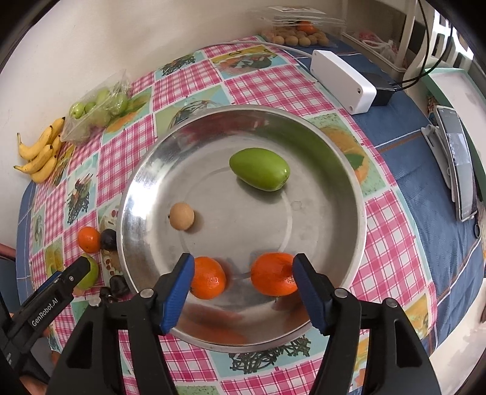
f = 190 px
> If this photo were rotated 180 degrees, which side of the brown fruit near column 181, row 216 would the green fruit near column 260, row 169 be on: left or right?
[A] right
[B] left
[B]
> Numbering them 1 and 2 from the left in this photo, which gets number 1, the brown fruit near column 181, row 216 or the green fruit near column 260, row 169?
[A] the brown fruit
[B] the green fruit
[A]
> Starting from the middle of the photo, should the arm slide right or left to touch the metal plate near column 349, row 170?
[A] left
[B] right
[B]
